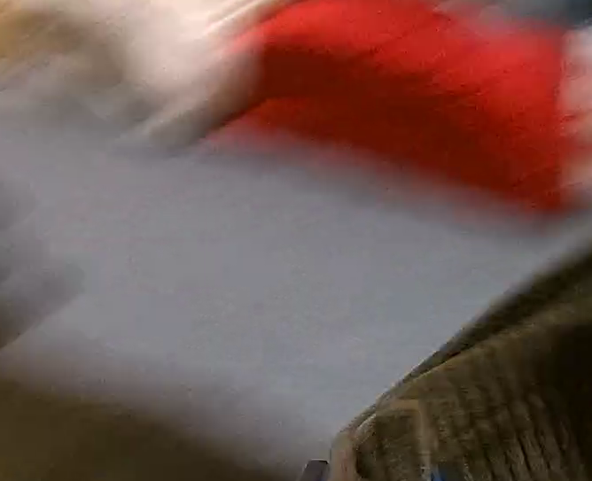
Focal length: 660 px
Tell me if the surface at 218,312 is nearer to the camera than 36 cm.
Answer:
No.
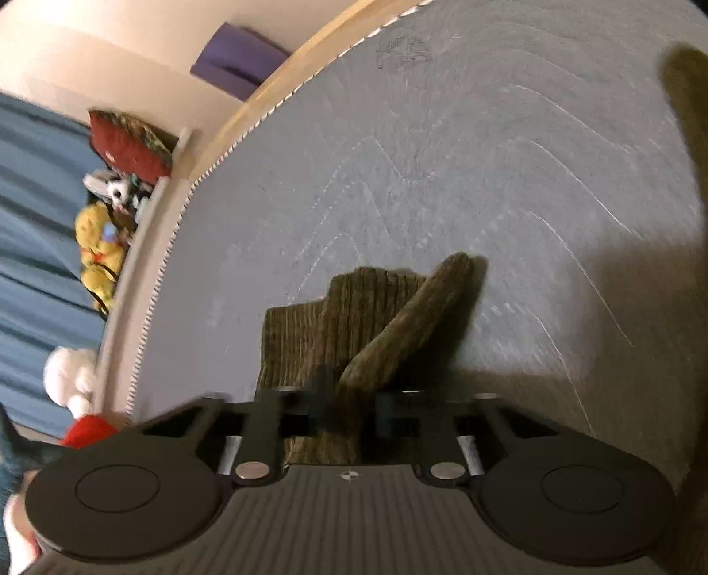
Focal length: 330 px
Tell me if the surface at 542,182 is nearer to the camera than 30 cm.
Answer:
Yes.
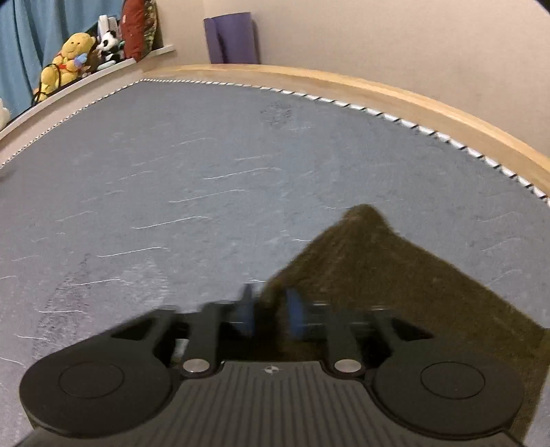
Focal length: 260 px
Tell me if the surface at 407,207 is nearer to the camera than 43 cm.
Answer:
Yes.
